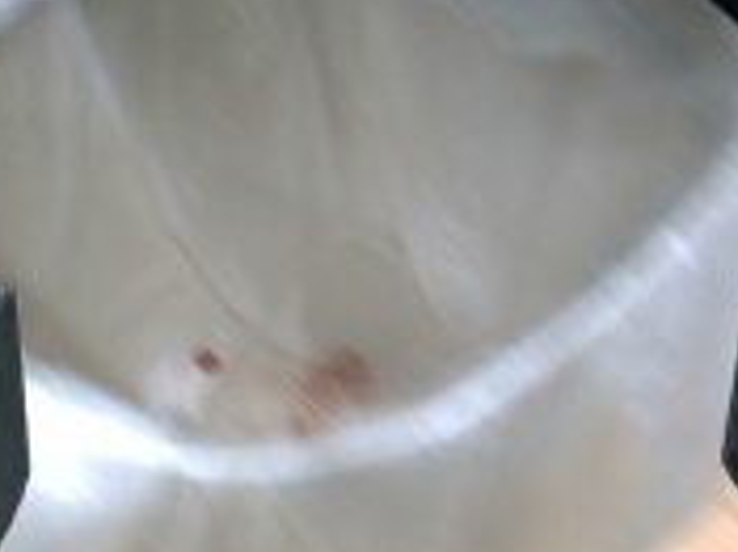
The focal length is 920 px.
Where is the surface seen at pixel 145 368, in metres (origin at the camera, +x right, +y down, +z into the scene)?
(-0.093, 0.039, 0.374)

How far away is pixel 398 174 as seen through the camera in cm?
33.6

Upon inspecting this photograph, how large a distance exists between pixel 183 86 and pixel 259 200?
0.062m

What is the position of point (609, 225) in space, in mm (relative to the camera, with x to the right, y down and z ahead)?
(70, -15, 277)

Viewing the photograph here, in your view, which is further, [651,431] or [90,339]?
[90,339]

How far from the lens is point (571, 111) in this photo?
0.266 metres

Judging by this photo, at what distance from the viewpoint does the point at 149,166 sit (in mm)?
310

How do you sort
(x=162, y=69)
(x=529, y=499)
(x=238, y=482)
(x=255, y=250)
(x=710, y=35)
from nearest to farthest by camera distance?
1. (x=238, y=482)
2. (x=529, y=499)
3. (x=710, y=35)
4. (x=162, y=69)
5. (x=255, y=250)

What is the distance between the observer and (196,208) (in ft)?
1.102

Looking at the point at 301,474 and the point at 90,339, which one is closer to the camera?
the point at 301,474

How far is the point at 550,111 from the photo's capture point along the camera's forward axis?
27.1 centimetres

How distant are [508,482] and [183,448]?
6.0 cm

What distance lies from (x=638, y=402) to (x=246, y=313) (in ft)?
0.743

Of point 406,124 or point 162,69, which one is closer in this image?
point 162,69

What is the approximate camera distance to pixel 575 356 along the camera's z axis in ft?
0.528

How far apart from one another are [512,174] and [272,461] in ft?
0.595

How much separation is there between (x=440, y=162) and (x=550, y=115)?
0.179ft

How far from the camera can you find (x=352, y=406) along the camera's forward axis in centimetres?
38.3

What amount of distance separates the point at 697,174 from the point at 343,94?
0.148 m

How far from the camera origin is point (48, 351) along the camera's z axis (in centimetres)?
32.5

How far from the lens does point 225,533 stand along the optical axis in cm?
14.3

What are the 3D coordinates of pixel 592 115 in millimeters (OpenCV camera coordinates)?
(62, -45, 261)

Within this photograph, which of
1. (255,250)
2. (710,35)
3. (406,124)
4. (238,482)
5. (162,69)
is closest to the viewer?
(238,482)
